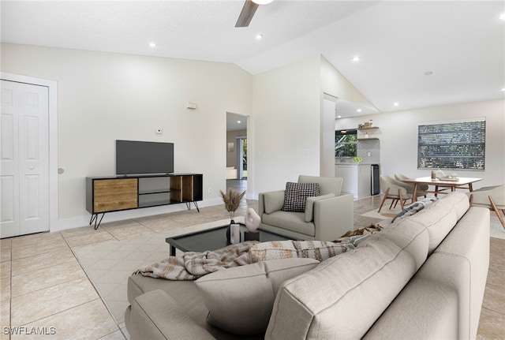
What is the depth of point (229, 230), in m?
2.260
